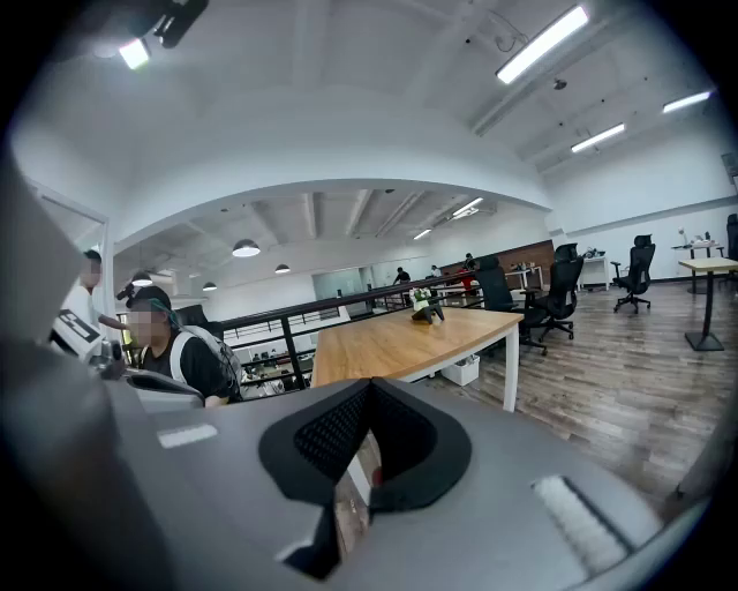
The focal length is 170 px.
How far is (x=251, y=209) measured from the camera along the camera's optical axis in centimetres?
380.3

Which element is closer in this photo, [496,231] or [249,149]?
[249,149]

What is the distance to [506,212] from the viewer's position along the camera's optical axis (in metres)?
4.19

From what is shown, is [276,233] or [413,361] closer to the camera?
[413,361]

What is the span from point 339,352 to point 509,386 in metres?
1.00

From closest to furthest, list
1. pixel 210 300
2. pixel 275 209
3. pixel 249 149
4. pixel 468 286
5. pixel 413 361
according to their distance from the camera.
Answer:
pixel 413 361
pixel 249 149
pixel 468 286
pixel 275 209
pixel 210 300

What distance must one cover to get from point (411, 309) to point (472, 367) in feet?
2.63

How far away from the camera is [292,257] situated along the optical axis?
627.0 cm

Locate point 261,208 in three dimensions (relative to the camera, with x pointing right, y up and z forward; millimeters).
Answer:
(-2969, 2312, 3972)

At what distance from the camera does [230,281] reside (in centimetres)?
553.1

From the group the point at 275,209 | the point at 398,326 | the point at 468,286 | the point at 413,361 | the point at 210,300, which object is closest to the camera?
the point at 413,361

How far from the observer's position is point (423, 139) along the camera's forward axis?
73.28 inches

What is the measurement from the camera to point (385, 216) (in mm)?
6101

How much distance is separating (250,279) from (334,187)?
584.5 cm

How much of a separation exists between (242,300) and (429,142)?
724.9 centimetres

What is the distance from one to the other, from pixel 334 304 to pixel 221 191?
1625 mm

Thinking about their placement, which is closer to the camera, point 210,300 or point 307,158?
point 307,158

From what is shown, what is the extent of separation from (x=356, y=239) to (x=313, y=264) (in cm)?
208.1

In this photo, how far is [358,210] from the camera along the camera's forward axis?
5.21 metres

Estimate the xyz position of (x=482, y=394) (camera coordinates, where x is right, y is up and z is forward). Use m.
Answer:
(0.924, -0.831, 1.168)

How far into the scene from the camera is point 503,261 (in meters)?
4.59

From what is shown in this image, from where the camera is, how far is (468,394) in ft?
4.03

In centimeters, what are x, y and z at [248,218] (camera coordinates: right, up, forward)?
(-350.8, 215.0, 415.3)
